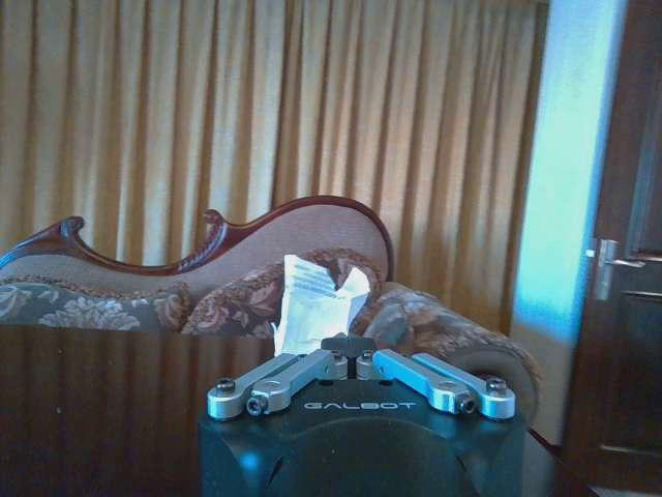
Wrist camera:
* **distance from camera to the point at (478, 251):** 250 cm
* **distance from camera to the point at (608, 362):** 158 cm
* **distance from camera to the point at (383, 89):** 232 cm
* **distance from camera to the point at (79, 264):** 163 cm
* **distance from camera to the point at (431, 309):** 133 cm
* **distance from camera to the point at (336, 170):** 233 cm
